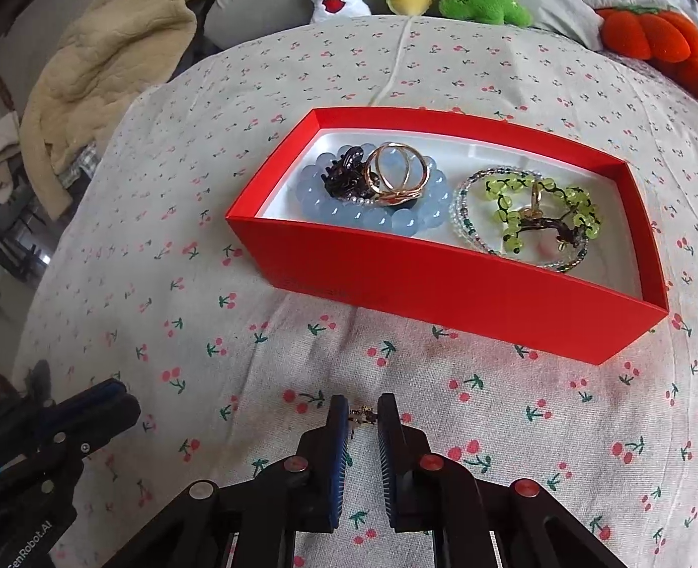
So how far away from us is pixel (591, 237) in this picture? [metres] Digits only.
0.097
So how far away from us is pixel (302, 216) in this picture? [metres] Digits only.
0.139
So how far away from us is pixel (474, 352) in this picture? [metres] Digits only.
0.125
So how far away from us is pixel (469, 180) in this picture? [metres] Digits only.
0.128
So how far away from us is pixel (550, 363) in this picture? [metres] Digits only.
0.114
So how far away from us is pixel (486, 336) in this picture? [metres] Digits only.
0.127
